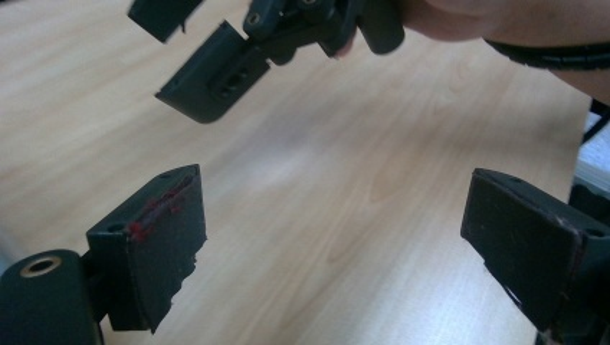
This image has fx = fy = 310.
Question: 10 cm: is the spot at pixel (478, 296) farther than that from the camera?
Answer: yes

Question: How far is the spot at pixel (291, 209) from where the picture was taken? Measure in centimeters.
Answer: roughly 23 cm

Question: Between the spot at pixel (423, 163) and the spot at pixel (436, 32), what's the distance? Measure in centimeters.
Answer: roughly 12 cm

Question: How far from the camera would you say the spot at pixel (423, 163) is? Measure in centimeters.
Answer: roughly 26 cm

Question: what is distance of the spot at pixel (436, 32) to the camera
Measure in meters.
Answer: roughly 0.17 m

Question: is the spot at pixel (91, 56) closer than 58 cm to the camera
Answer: yes

